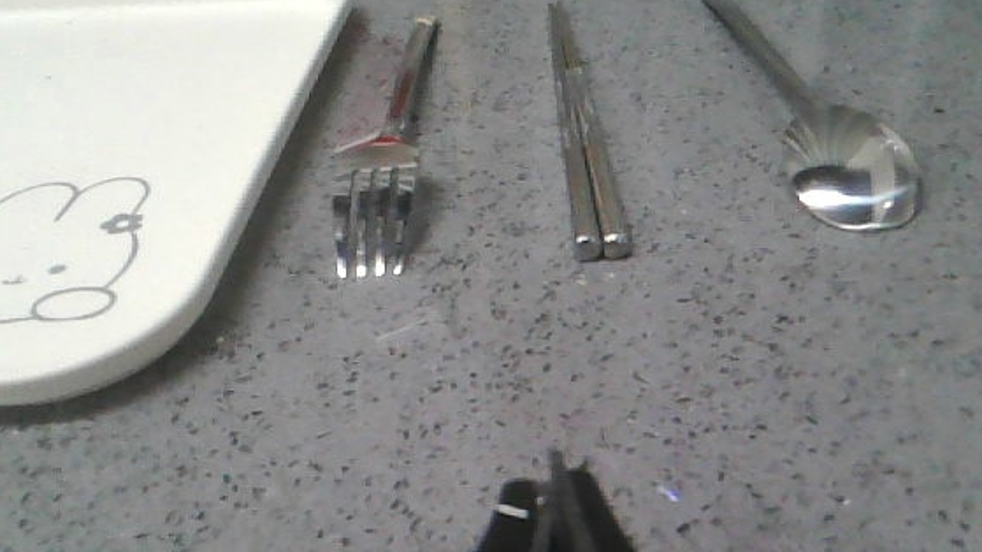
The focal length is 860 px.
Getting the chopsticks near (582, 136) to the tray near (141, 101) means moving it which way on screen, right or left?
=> left
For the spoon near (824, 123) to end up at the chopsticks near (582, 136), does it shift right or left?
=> left
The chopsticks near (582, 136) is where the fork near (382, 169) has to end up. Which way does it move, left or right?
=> right
